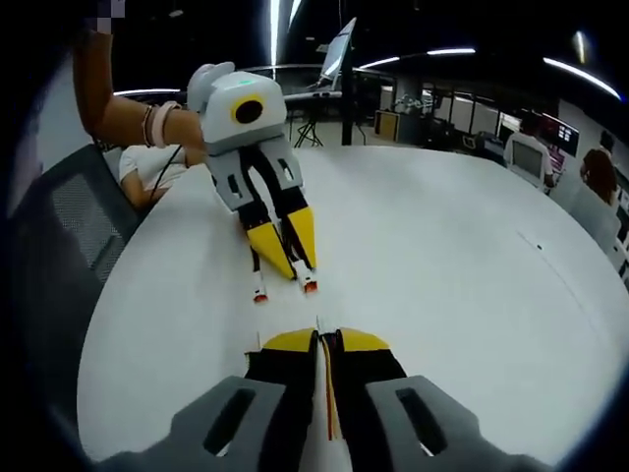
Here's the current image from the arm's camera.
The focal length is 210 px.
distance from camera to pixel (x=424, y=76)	3.339 m
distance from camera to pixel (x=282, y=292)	0.153 m
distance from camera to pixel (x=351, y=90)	0.481 m
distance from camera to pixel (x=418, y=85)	3.496 m
